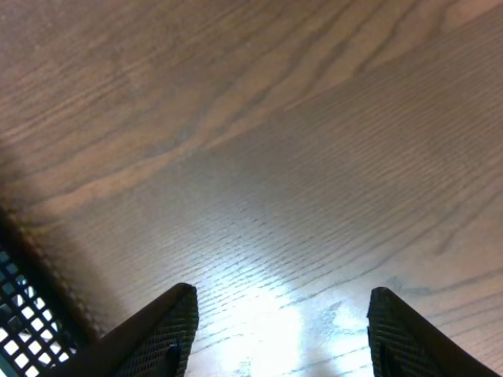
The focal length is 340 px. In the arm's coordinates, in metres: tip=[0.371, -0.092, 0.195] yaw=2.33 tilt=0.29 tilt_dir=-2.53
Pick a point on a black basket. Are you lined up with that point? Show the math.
Black basket: pixel (5, 304)
Spot straight below the gripper: (271, 193)
Error right in the picture ~ -0.203 m
Error up in the picture ~ -0.079 m
Picture right, in the arm's axes = (cos(yaw), sin(yaw)) = (cos(2.33), sin(2.33)) = (-0.688, 0.725)
Picture up, in the arm's axes = (-sin(yaw), cos(yaw)) = (-0.725, -0.688)
Move = error right * picture right + error up * picture up = -0.203 * (-0.688, 0.725) + (-0.079) * (-0.725, -0.688) = (0.197, -0.093) m
Target = tip + move = (0.371, -0.092) + (0.197, -0.093) = (0.568, -0.185) m
Length of the move = sqrt(0.197**2 + (-0.093)**2) = 0.218 m
Lined up (within 0.02 m)? 0.218 >= 0.02, so no
